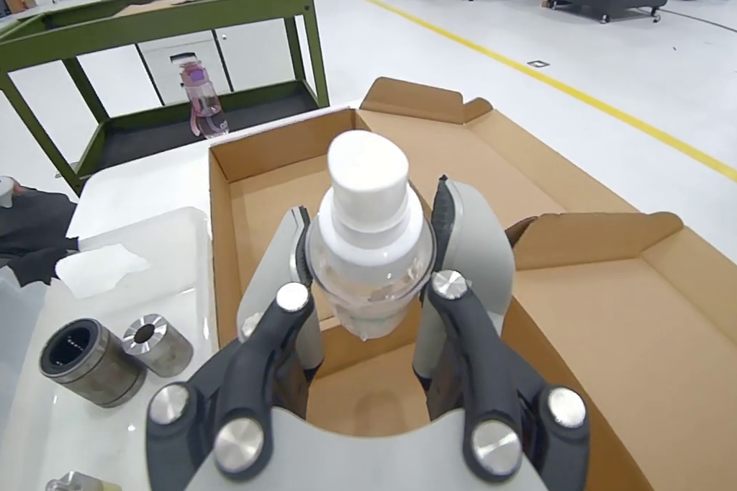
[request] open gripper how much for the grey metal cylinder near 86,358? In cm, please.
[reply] 5.5 centimetres.
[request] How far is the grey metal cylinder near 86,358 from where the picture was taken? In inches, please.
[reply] 10.1 inches.
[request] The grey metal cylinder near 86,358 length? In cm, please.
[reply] 8.3 centimetres.
